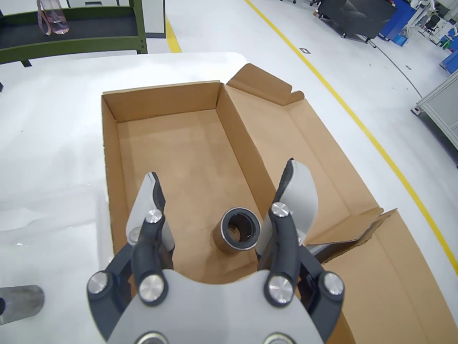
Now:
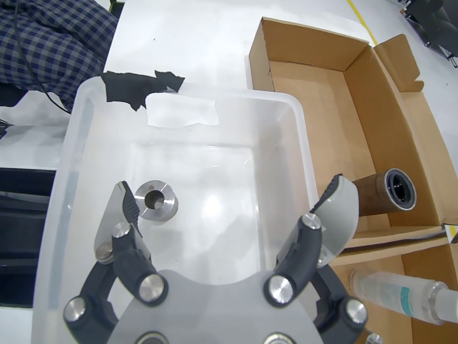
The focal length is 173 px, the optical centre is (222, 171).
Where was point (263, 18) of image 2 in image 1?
[103, 93]
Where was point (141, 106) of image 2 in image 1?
out of view
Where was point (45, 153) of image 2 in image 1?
out of view
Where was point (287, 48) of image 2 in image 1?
[145, 107]
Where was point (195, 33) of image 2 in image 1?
[61, 113]
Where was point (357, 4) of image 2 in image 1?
[272, 18]
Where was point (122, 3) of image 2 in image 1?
hidden
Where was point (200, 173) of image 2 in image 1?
[62, 258]
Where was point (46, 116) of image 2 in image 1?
out of view
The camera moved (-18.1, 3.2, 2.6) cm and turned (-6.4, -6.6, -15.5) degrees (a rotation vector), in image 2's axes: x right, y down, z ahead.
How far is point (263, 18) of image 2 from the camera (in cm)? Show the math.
In image 1: (103, 93)
Lens distortion: too large to triangulate
Estimated depth: about 24.5 cm
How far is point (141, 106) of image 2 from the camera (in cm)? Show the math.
In image 1: out of view, so can't triangulate
Estimated depth: about 16.5 cm
